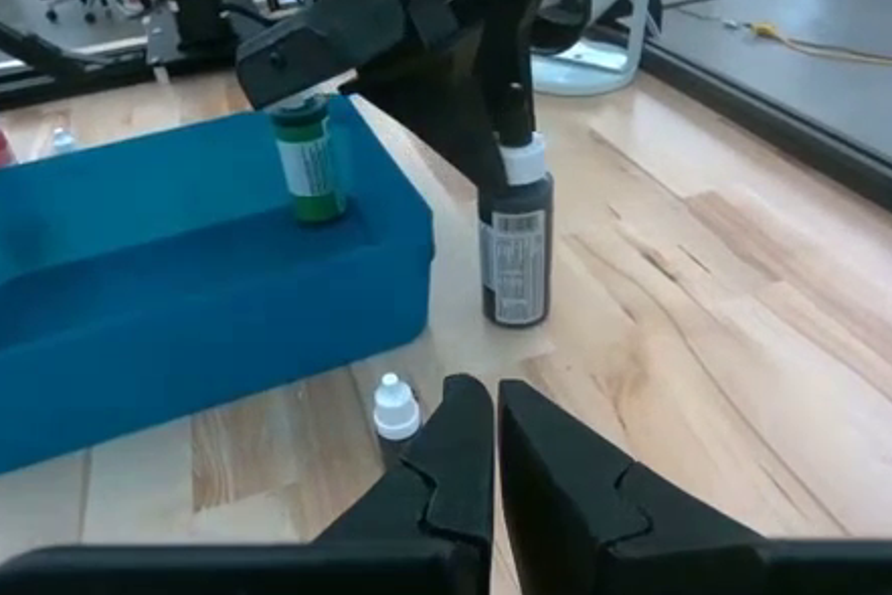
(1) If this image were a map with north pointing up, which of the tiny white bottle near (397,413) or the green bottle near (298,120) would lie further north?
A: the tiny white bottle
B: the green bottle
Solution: B
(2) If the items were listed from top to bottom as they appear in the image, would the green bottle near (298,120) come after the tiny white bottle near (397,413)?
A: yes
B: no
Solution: B
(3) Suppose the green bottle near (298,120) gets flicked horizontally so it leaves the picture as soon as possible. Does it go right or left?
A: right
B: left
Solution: B
